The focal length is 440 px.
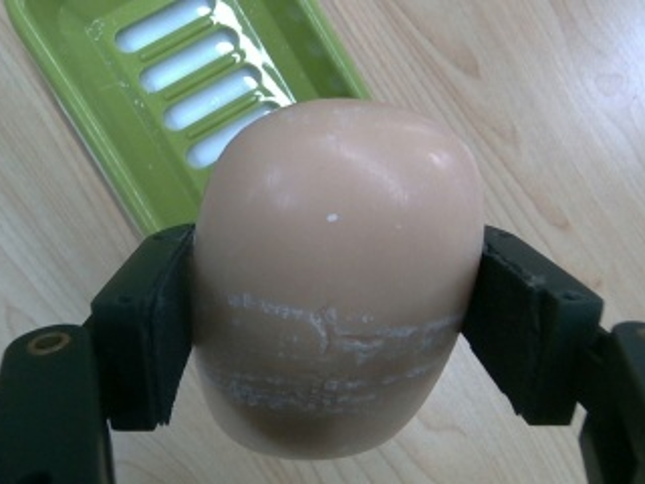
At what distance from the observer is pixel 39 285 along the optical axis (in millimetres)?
168

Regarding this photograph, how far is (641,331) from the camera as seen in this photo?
6.9 cm

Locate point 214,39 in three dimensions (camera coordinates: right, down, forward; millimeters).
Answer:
(-43, -81, 174)

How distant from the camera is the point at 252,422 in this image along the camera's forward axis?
0.088 meters

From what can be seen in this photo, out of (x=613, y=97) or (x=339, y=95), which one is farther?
(x=613, y=97)

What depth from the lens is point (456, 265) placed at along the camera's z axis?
3.22 inches

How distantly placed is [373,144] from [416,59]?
5.68 inches

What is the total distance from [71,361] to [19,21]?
0.428 feet

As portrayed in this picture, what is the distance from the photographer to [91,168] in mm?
171

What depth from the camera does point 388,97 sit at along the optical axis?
0.197 meters

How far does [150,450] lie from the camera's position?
17.5 centimetres

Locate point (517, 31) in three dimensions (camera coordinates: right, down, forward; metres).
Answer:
(0.091, -0.099, 0.210)

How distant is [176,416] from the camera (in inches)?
6.97

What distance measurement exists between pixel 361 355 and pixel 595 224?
186 millimetres

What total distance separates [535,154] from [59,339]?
0.209m

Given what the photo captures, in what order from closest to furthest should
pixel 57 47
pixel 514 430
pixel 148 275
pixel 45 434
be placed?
pixel 45 434 → pixel 148 275 → pixel 57 47 → pixel 514 430

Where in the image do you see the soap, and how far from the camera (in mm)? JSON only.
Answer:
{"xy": [339, 273], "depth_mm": 75}

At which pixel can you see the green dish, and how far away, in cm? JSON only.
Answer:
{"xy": [127, 122], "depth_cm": 16.5}

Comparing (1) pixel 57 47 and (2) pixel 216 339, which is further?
(1) pixel 57 47
